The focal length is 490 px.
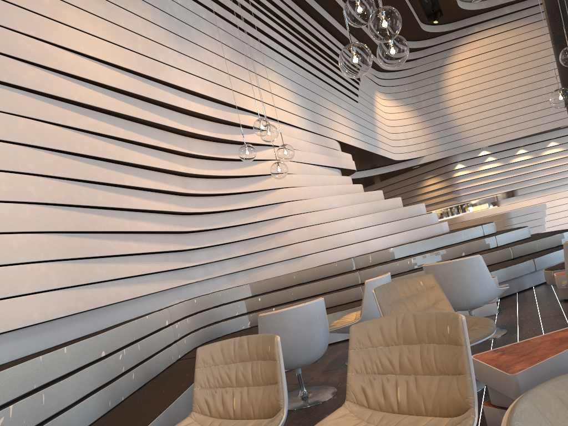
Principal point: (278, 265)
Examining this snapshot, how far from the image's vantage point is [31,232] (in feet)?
9.79

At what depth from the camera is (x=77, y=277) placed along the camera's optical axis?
10.8ft

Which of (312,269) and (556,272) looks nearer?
(556,272)

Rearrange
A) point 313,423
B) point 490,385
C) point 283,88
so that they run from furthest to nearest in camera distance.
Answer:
1. point 283,88
2. point 313,423
3. point 490,385

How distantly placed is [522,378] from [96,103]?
130 inches

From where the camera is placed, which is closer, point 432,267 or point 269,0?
point 432,267

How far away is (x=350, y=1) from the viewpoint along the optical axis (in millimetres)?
2575

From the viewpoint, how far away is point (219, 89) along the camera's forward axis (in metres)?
5.17

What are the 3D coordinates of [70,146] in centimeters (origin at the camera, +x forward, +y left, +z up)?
(335, 142, 82)

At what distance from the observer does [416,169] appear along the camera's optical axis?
46.4 ft

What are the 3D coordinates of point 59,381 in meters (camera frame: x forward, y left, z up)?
(2.87, 1.28, -0.68)

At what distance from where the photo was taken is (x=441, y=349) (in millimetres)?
1986

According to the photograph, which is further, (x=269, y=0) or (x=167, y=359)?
(x=269, y=0)

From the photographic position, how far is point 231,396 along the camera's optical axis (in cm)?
259

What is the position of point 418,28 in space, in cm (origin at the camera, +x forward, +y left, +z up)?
(1186, -340, 577)

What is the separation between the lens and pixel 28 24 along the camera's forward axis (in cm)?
313

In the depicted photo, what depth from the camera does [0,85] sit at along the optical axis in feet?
9.51

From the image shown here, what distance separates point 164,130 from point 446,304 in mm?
2930

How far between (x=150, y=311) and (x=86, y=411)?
1.59 metres

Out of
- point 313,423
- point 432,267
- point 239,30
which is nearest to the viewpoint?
point 313,423

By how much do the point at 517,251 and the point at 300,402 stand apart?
173 inches

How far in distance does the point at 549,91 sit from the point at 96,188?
1258 cm

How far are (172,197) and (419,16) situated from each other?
32.0 ft
